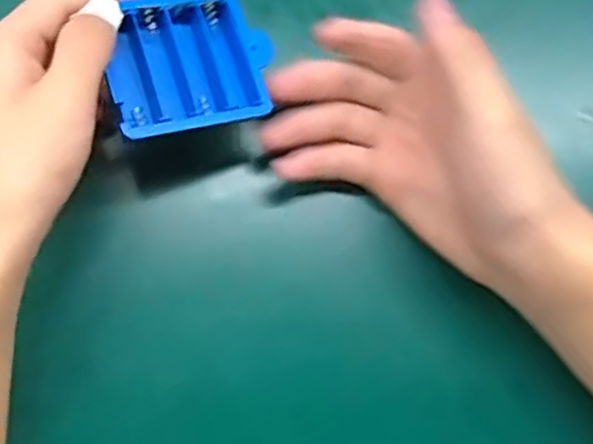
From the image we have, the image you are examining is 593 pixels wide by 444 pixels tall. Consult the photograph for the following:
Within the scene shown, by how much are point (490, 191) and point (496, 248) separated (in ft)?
0.087

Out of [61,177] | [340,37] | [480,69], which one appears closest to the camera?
[61,177]

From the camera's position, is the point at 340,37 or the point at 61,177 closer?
the point at 61,177

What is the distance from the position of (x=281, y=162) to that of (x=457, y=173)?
0.252 ft

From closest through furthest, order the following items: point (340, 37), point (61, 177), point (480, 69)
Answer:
1. point (61, 177)
2. point (480, 69)
3. point (340, 37)

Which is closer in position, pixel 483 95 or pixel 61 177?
pixel 61 177

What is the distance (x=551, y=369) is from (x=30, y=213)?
0.250m

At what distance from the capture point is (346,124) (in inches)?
13.01

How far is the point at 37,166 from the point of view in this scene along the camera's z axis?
8.97 inches

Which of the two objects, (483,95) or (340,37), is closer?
(483,95)

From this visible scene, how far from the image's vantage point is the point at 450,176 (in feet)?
0.980

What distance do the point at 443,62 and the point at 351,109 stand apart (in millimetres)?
63

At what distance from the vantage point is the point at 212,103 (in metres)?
0.292

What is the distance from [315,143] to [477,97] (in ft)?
0.268

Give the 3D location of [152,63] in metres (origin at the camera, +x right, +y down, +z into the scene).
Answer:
(-0.065, -0.072, 0.288)

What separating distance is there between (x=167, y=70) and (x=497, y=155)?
142 mm

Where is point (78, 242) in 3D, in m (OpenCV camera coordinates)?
(-0.109, 0.010, 0.319)

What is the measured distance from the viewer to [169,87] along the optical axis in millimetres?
288

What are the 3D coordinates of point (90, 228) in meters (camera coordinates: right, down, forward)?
(-0.104, 0.004, 0.321)

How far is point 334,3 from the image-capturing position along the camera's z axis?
0.359 metres

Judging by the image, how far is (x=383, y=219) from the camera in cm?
34.2

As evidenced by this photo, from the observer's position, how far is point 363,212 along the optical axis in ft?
1.125

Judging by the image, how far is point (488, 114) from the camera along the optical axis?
274 mm
